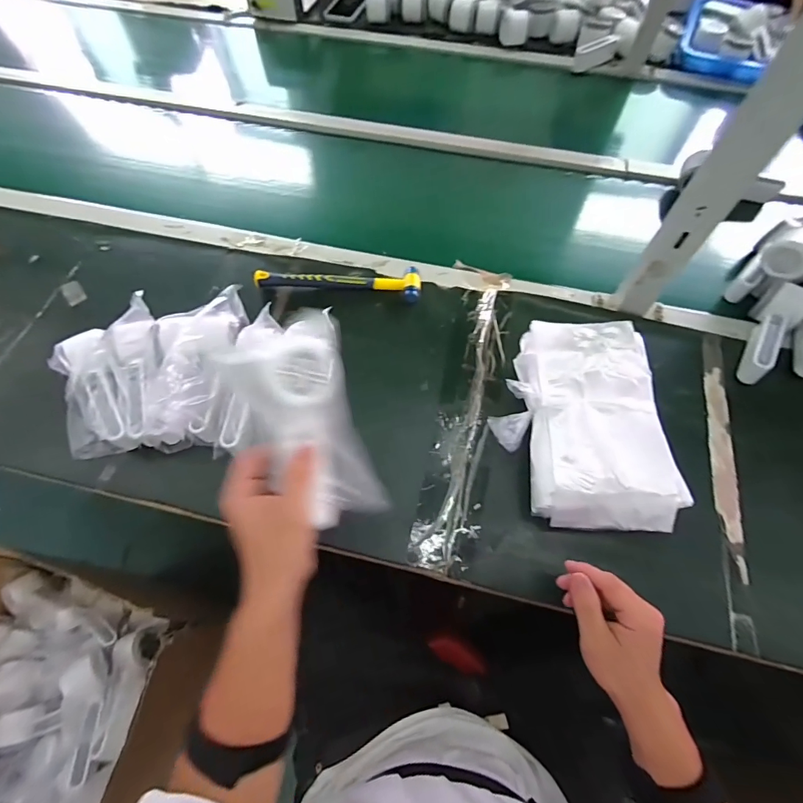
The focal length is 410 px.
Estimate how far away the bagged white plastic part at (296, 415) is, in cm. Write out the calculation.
Edge pixels: (264, 307), (328, 528)
Actual size ≈ 19.2 cm
Size in the image = √((328 - 264)² + (528 - 307)²) = 230 px
Distance = focal length × actual size / size in the image = 410 × 19.2 / 230 = 34.2 cm
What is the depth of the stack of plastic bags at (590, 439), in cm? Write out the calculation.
Edge pixels: (590, 323), (590, 531)
Actual size ≈ 24.8 cm
Size in the image = 531 - 323 = 208 px
Distance = focal length × actual size / size in the image = 410 × 24.8 / 208 = 48.9 cm
